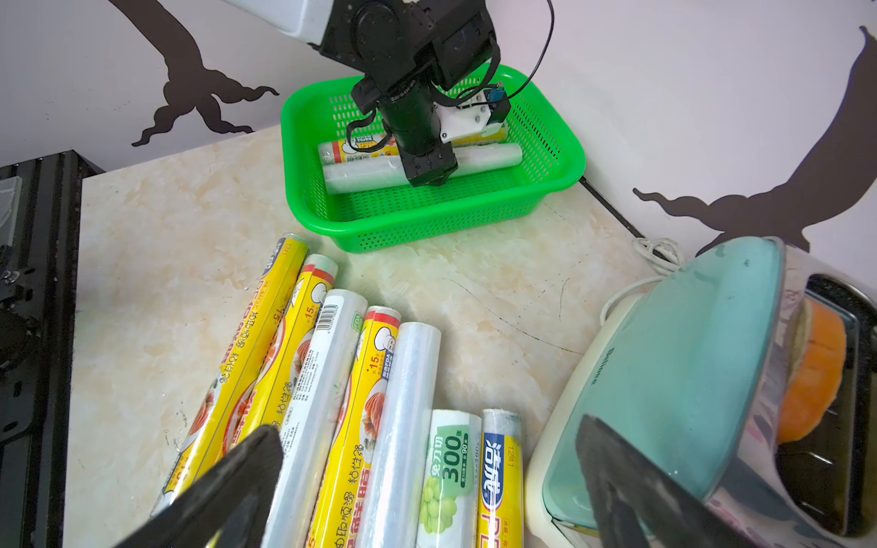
Relative to the gripper, the barcode @ (x=327, y=314) is on the left.
The remaining forward travel before the fingers are even with the white roll @ (x=388, y=526) is 0.069 m.
The gripper, to aim squarely at the white roll @ (x=388, y=526), must move in the image down.
